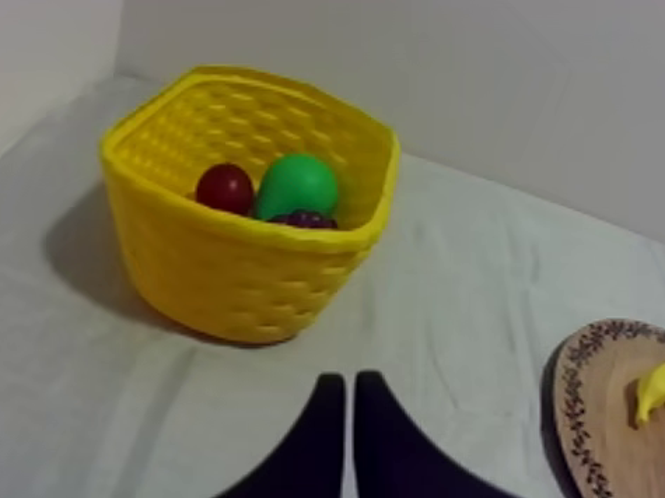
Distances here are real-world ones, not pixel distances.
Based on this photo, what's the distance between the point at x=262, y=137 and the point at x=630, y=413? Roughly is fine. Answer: The 3D distance between the point at x=262, y=137 and the point at x=630, y=413 comes to 39 centimetres.
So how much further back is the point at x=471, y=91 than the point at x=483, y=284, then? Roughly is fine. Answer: Relative to the point at x=483, y=284, the point at x=471, y=91 is further back by 13 centimetres.
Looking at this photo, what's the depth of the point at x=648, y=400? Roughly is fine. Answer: The distance between the lens and the point at x=648, y=400 is 37 centimetres.
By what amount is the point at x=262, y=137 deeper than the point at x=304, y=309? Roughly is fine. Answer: Behind the point at x=304, y=309, at a greater camera distance, sits the point at x=262, y=137, by 14 centimetres.
